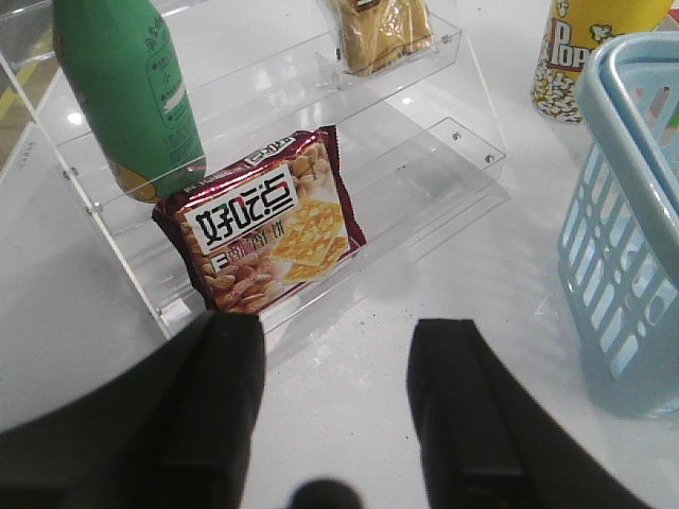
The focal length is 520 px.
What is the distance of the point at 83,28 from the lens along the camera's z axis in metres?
0.285

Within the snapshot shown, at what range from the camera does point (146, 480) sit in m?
0.074

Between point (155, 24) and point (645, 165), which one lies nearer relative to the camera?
point (645, 165)

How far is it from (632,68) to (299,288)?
29.0cm

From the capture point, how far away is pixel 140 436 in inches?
2.84

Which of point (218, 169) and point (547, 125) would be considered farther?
point (547, 125)

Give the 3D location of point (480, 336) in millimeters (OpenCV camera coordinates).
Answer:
(29, 22, 107)

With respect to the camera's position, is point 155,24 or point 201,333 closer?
point 201,333

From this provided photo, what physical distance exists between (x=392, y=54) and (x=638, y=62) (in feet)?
0.614

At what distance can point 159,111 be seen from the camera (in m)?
0.329

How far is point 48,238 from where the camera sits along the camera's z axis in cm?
49.3

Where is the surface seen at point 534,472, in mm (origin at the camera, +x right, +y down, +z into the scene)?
(26, 33, 72)

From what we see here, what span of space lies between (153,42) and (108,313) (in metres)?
0.239

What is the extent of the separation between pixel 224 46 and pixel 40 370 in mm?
469

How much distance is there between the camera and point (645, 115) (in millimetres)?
381

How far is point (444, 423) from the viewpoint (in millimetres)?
83

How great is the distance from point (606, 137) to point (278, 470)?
298 millimetres

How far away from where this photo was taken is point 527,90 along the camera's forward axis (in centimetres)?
62.2

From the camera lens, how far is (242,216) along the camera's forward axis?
14.34 inches

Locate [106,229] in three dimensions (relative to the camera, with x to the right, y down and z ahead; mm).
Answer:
(-153, -1, 342)

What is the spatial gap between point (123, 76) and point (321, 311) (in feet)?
0.763

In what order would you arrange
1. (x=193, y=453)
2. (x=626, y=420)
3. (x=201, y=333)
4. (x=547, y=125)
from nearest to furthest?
(x=193, y=453) → (x=201, y=333) → (x=626, y=420) → (x=547, y=125)

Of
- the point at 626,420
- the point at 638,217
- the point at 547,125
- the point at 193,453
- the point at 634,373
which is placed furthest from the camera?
the point at 547,125
